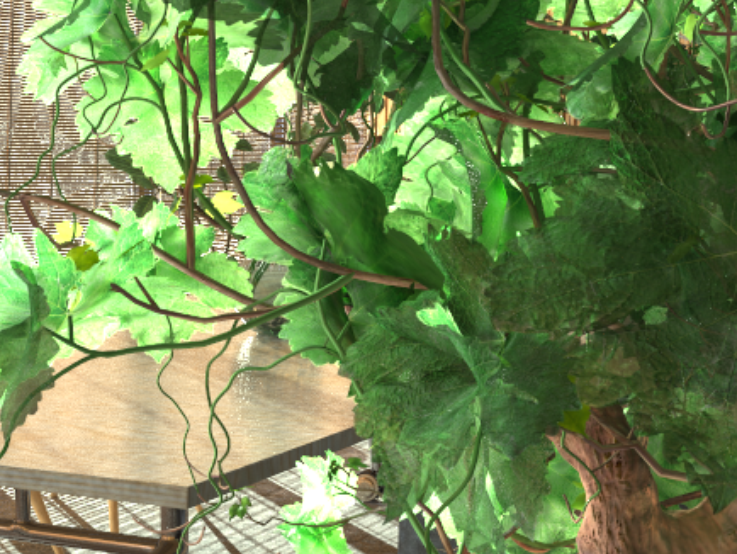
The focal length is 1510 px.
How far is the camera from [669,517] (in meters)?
0.66

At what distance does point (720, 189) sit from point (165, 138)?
51 centimetres

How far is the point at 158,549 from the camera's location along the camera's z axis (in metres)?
3.46

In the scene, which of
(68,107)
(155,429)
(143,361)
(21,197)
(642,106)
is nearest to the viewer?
(642,106)

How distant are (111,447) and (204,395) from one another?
647 mm

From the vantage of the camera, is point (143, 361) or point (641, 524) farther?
point (143, 361)

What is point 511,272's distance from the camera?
0.39m

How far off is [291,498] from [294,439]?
367cm

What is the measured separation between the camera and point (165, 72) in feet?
2.81

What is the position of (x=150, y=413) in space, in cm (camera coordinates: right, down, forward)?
(-47, 29, 334)

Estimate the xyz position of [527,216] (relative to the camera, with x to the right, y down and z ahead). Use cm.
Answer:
(8, -3, 72)

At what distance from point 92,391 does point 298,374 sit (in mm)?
558

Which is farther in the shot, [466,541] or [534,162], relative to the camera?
[534,162]

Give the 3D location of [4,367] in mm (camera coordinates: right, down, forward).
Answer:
(-150, 37, 642)

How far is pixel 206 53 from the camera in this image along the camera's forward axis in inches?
32.8

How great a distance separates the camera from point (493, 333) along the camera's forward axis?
19.3 inches

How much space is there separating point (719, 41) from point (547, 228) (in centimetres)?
42

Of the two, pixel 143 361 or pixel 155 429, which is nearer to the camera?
pixel 155 429

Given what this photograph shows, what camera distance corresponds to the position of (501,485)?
0.46m

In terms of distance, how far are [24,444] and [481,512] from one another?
2.61m

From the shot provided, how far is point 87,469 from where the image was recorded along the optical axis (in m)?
2.76

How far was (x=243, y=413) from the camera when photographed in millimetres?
3349

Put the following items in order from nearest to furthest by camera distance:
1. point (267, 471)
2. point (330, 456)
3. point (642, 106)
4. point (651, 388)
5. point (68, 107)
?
1. point (651, 388)
2. point (642, 106)
3. point (330, 456)
4. point (267, 471)
5. point (68, 107)
